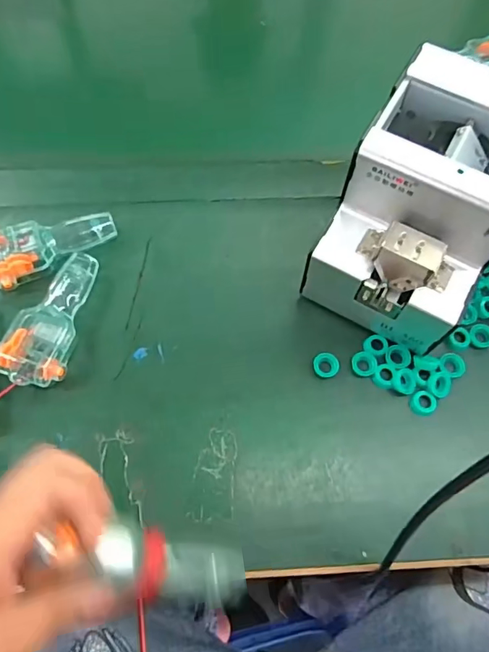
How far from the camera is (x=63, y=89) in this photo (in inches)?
52.31

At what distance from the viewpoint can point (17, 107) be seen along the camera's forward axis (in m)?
1.335

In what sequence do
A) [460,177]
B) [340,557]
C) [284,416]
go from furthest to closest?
[284,416], [340,557], [460,177]

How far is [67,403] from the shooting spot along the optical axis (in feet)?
1.326

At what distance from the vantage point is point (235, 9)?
52.31 inches

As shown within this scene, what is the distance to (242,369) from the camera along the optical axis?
417 millimetres

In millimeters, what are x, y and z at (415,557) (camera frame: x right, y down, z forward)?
(135, 182, 370)

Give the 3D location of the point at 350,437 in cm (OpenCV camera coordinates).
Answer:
(8.8, 9.4, 39.3)

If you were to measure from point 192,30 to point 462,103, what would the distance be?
111.1 cm

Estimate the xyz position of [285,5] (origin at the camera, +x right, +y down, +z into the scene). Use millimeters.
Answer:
(152, -1177, 1720)

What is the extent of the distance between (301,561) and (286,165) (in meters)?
0.378

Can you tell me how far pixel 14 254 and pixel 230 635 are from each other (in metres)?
0.733

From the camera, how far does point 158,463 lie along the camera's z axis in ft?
1.258

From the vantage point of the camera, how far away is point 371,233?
37.8 cm

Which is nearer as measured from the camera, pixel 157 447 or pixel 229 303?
pixel 157 447

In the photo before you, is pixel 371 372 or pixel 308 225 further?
pixel 308 225

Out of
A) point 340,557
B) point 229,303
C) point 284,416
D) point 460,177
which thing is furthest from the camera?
point 229,303

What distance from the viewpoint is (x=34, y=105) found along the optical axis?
134.5cm

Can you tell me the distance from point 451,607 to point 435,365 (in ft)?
0.961

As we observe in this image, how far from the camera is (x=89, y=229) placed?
0.453 meters

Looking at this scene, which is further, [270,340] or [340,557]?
[270,340]

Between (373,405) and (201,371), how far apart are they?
0.152m

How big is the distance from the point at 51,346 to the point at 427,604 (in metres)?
0.482
